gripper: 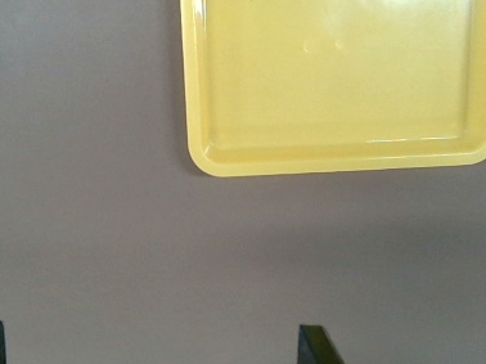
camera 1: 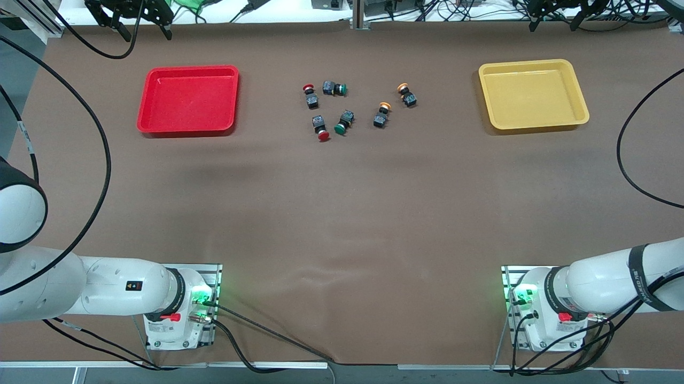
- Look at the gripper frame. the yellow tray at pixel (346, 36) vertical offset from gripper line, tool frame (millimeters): 141 up
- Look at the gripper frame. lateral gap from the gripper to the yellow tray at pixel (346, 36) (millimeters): 182 right
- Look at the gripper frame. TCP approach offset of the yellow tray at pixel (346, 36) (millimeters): 384
